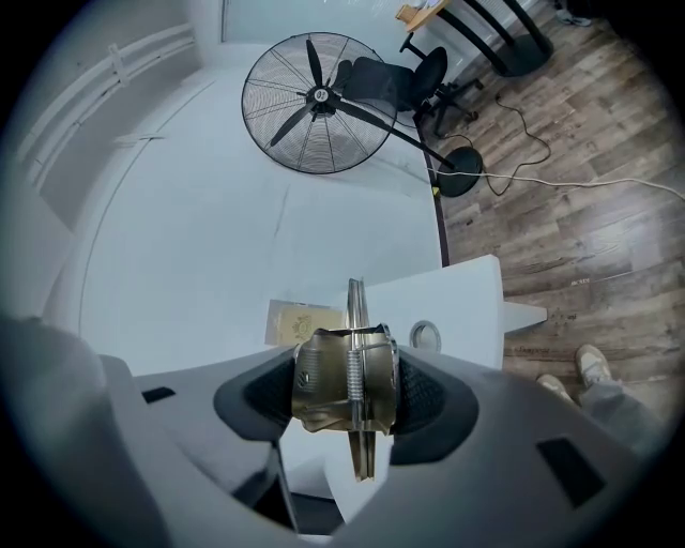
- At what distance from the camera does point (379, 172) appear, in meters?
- Estimated at 0.970 meters.
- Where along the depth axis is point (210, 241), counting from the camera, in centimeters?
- That's 56.6 centimeters.
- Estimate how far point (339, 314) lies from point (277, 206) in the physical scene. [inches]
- My estimate is 22.1 inches.
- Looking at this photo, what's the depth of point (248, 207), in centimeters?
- Maybe 65.0 centimeters.
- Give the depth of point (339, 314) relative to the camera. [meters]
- It's about 0.601 meters away.
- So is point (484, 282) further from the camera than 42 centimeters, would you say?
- no
